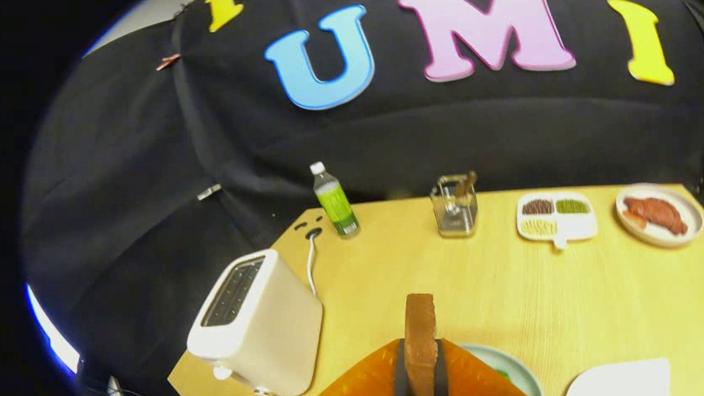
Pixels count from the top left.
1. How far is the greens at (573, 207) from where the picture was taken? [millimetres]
Roughly 417mm.
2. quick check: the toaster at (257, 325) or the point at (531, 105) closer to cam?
The toaster at (257, 325) sits closer.
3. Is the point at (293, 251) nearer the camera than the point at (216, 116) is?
Yep
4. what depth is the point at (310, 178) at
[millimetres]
Depth: 937mm.
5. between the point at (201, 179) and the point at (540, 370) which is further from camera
It would be the point at (201, 179).
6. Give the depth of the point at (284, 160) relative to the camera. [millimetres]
Roughly 944mm from the viewpoint.
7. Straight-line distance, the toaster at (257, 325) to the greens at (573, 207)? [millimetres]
Estimated: 593mm.
